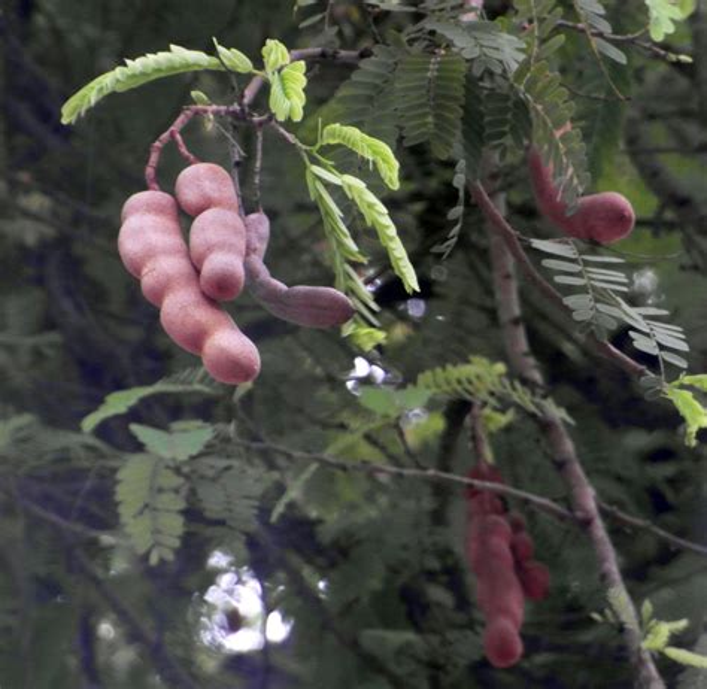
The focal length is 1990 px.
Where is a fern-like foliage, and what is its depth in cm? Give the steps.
Position in the image: (137, 76)
Opposite edges: (61, 108), (205, 52)
Size in the image = sqrt((205 - 61)^2 + (108 - 52)^2) = 155 px
True size ≈ 7.7 cm
Distance = focal length * true size / size in the image = 1990 * 7.7 / 155 = 98.9 cm
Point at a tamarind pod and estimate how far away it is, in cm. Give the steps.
Position in the image: (588, 211)
Opposite edges: (531, 181), (628, 233)
Size in the image = sqrt((628 - 531)^2 + (233 - 181)^2) = 110 px
True size ≈ 6.4 cm
Distance = focal length * true size / size in the image = 1990 * 6.4 / 110 = 115.8 cm
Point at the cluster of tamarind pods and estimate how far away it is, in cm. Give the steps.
Position in the image: (214, 270)
Opposite edges: (139, 193), (312, 327)
Size in the image = sqrt((312 - 139)^2 + (327 - 193)^2) = 219 px
True size ≈ 10.4 cm
Distance = focal length * true size / size in the image = 1990 * 10.4 / 219 = 94.5 cm
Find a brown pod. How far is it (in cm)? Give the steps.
Position in the image: (181, 288)
Opposite edges: (129, 199), (239, 382)
Size in the image = sqrt((239 - 129)^2 + (382 - 199)^2) = 214 px
True size ≈ 10.0 cm
Distance = focal length * true size / size in the image = 1990 * 10.0 / 214 = 93.0 cm
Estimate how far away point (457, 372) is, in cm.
139.7
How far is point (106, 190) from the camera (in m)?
1.492
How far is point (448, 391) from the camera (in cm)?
141.4
